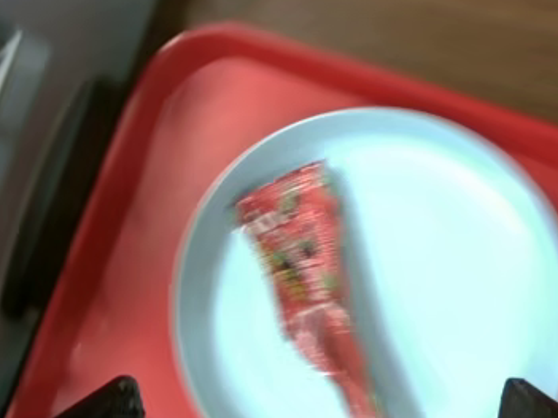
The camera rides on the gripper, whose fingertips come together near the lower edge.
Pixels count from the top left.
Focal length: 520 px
Operator: Is the red tray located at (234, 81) higher or lower than the gripper's aim point in the wrist camera, and by what distance (cm)?
Robot: 2 cm up
Operator: Under 30 cm from my fingertips to the blue plate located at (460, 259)?
A. Yes
B. No
Robot: A
Operator: How far does the hand need to go straight ahead to be even with the red tray?
A. 21 cm
B. 31 cm
Robot: A
